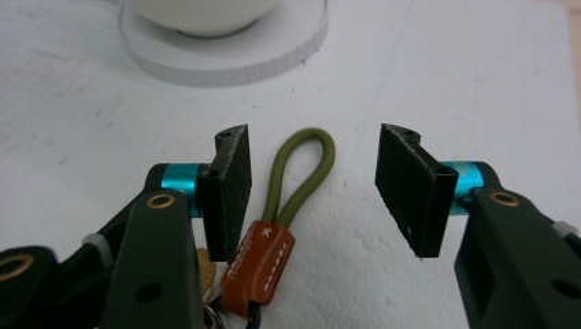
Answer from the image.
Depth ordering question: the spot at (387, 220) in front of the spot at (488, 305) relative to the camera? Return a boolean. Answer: false
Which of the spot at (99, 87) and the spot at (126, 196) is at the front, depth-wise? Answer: the spot at (126, 196)
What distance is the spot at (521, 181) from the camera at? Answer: 0.160 meters, roughly.
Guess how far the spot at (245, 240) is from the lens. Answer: About 0.130 meters.
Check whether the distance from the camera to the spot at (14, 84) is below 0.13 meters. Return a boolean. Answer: false
